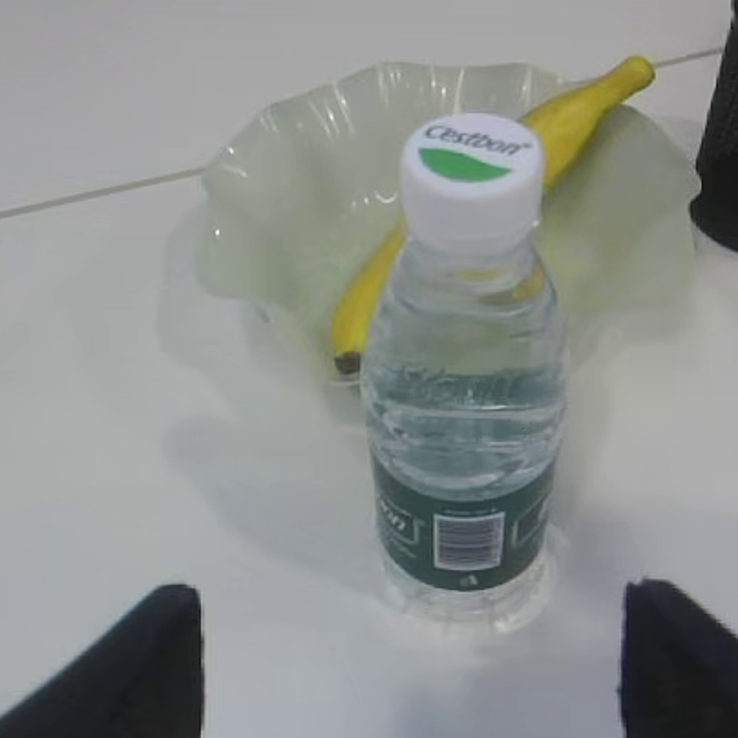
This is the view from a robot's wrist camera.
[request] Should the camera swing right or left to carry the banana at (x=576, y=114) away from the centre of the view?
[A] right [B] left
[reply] [B]
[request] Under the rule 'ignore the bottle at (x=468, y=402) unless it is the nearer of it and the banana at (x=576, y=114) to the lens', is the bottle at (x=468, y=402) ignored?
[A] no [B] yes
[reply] [A]
